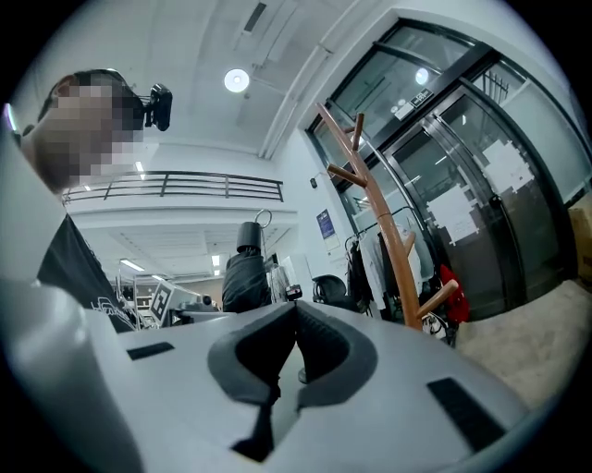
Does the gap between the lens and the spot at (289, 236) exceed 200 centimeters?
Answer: Yes.
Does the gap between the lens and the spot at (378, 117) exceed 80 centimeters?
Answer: Yes.
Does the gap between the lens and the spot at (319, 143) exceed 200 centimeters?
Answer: Yes.
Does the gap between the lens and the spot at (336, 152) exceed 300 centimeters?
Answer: No.
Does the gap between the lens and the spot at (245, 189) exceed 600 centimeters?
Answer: No.
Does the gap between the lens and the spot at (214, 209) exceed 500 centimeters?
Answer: No.
